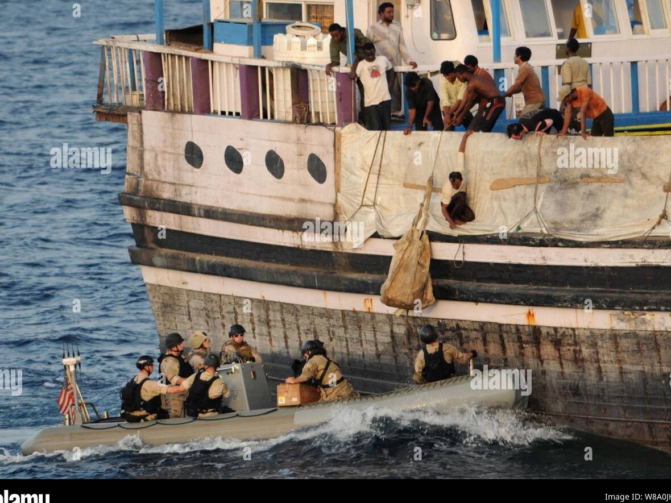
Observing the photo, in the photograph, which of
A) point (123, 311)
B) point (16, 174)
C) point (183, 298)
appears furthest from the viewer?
point (16, 174)

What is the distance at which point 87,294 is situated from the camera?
30958mm

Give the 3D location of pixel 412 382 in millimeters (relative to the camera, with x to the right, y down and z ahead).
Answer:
(1057, 1794, 21368)

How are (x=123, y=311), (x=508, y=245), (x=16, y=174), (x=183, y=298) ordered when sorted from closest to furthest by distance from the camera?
1. (x=508, y=245)
2. (x=183, y=298)
3. (x=123, y=311)
4. (x=16, y=174)

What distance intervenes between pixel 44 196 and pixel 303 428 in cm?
2021

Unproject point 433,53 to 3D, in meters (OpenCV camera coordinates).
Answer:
(1.43, -2.90, 22.81)

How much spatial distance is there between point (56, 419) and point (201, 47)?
6683 millimetres

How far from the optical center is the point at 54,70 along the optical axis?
192ft

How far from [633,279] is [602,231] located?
2.30 ft

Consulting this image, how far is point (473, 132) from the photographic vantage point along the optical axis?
20307 mm

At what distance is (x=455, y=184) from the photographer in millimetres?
20163

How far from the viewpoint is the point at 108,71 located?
24993 mm

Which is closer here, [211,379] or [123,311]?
[211,379]

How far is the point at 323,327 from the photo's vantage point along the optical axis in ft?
73.2

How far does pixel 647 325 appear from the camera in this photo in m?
18.9

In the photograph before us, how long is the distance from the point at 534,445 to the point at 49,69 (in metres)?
42.0

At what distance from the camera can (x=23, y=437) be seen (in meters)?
23.0

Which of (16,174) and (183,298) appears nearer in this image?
(183,298)

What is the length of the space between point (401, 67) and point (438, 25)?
128 cm

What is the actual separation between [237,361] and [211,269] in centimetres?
199

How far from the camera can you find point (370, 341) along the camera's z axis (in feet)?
71.5

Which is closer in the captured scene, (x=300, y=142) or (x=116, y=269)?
(x=300, y=142)

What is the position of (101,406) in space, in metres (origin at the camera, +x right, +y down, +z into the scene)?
(-3.71, 2.46, 24.66)
